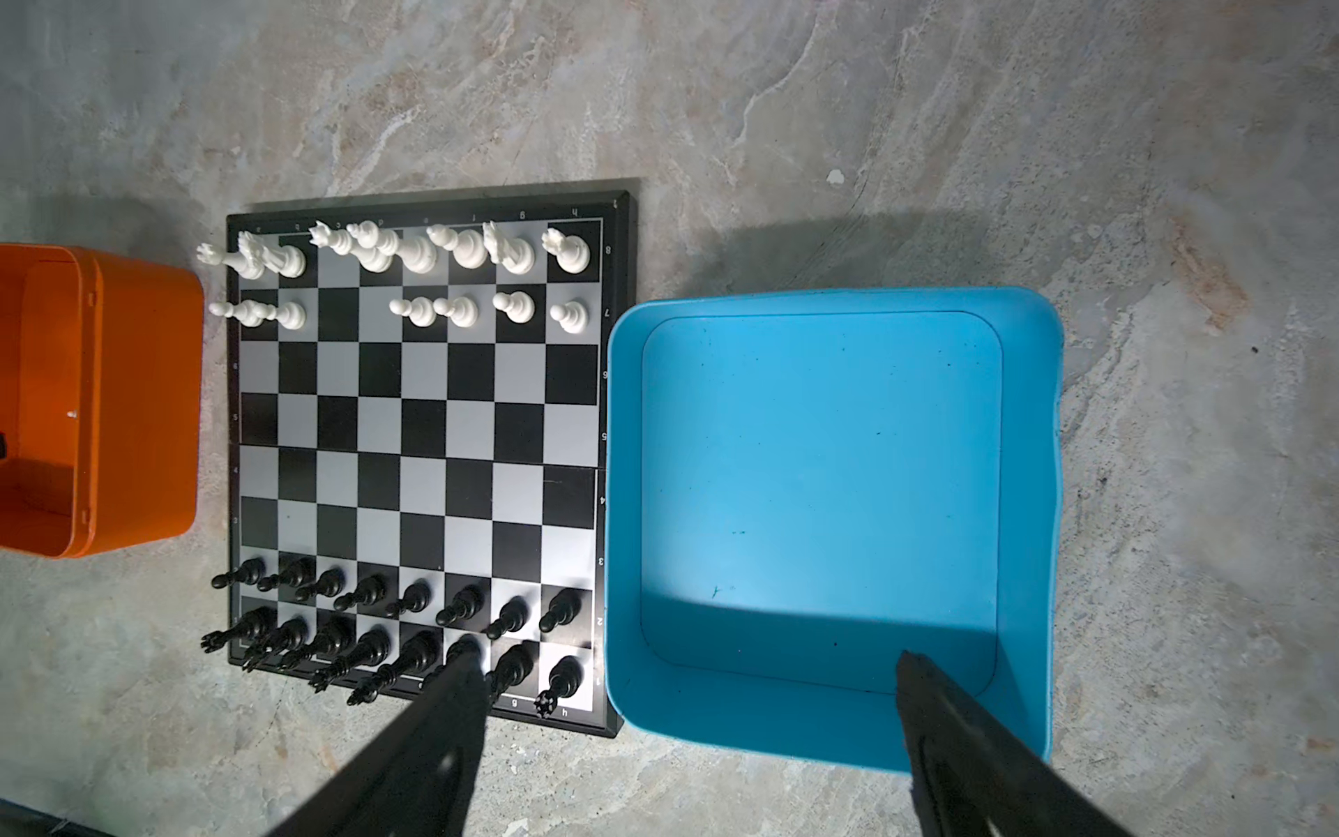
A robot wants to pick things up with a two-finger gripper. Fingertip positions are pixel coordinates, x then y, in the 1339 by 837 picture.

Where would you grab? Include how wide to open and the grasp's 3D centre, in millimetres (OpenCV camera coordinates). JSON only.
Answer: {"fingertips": [[356, 611], [378, 569]], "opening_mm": 30, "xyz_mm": [-196, 102, 287]}

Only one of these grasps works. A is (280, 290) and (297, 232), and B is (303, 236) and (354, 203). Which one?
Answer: A

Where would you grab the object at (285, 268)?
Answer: [[286, 214], [289, 306]]

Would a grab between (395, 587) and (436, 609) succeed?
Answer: Yes

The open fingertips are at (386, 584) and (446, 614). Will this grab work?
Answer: Yes

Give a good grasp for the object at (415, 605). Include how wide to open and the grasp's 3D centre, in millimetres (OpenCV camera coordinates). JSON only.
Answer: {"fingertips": [[388, 599], [445, 596]], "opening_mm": 40, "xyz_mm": [-162, 103, 280]}

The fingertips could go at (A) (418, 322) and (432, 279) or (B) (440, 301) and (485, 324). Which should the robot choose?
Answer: B

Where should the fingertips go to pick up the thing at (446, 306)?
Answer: [[460, 333], [469, 289]]

